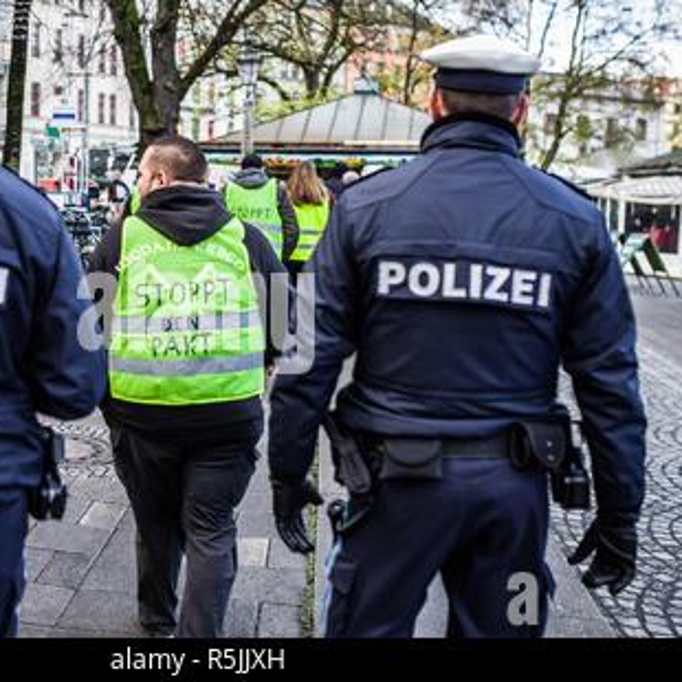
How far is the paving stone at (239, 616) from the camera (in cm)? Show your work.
Opposite edges: (240, 596), (240, 637)
Actual size: about 15.9 cm
Size in the image = 637 - 596 = 41 px
Focal length: about 1100 px
Depth = focal length * actual size / size in the image = 1100 * 15.9 / 41 = 426.6 cm
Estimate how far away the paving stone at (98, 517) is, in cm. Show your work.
Opposite edges: (78, 523), (124, 508)
Actual size: about 25.3 cm
Size in the image = sqrt((124 - 78)^2 + (523 - 508)^2) = 48 px
Depth = focal length * actual size / size in the image = 1100 * 25.3 / 48 = 579.8 cm
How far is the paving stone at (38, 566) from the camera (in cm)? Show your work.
Opposite edges: (36, 548), (36, 582)
Actual size: about 15.0 cm
Size in the image = 582 - 548 = 34 px
Depth = focal length * actual size / size in the image = 1100 * 15.0 / 34 = 485.3 cm
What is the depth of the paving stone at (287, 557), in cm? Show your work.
Opposite edges: (266, 563), (306, 563)
Actual size: about 17.9 cm
Size in the image = 306 - 266 = 40 px
Depth = focal length * actual size / size in the image = 1100 * 17.9 / 40 = 492.2 cm
